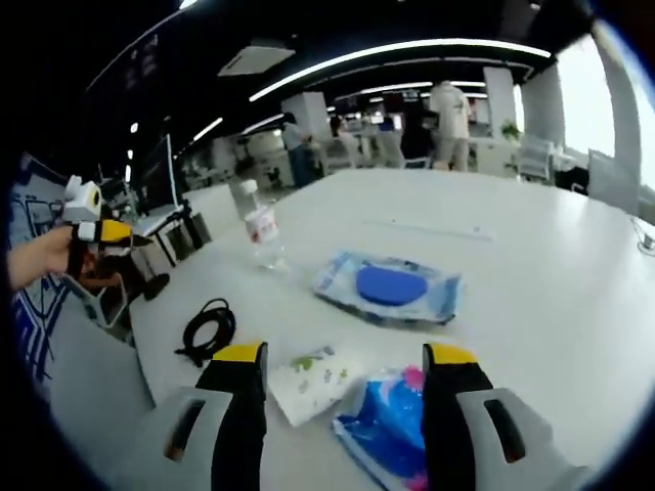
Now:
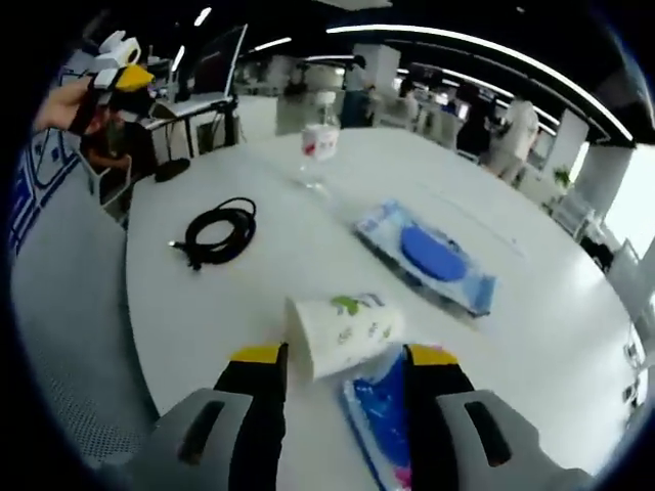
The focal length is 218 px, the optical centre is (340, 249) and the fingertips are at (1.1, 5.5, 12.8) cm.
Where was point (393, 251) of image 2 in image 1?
[350, 298]
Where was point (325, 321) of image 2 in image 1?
[286, 381]
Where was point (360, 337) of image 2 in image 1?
[318, 385]
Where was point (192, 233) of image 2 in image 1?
[188, 339]
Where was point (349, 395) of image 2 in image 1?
[339, 429]
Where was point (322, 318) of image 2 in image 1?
[283, 380]
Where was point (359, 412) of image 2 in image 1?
[352, 441]
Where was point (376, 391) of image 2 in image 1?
[360, 420]
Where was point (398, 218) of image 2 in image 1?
[350, 266]
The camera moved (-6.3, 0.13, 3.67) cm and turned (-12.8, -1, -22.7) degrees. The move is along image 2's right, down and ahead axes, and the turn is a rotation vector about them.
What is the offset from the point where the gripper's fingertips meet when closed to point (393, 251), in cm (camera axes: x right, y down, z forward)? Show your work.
In image 1: (350, 298)
Lens distortion: small
With the camera's turn undone = (350, 298) rotated by (12.8, 1, 22.7) degrees = (344, 251)
Parallax in x = 344 − 393 = -49 px
Pixels from centre = 344 − 340 = 4 px
Depth = (focal length × move right − pixels from centre × move ahead) ÷ parallax = (218 × (-6.3) − 4 × 3.67) ÷ (-49) = (-1373.4 − 14.68) ÷ (-49) = -1388.08 ÷ (-49) = 28.3 cm
Right of the camera ≈ 7.0 cm
Down from the camera ≈ 0.2 cm
Offset = (right, down, depth) − fingertips = (7.0, 0.2, 28.3) − (1.1, 5.5, 12.8) = (5.9, -5.3, 15.5) cm
If I closed now, would that point be between the fingertips? no
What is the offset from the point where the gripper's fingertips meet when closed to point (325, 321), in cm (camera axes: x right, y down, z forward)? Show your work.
In image 1: (286, 381)
Lens distortion: too large to triangulate
Depth by eye ≈ 13.3 cm
Right of the camera ≈ -0.9 cm
Down from the camera ≈ 4.6 cm
Offset = (right, down, depth) − fingertips = (-0.9, 4.6, 13.3) − (1.1, 5.5, 12.8) = (-2.0, -0.9, 0.5) cm
If I closed now, would that point be between the fingertips? maybe
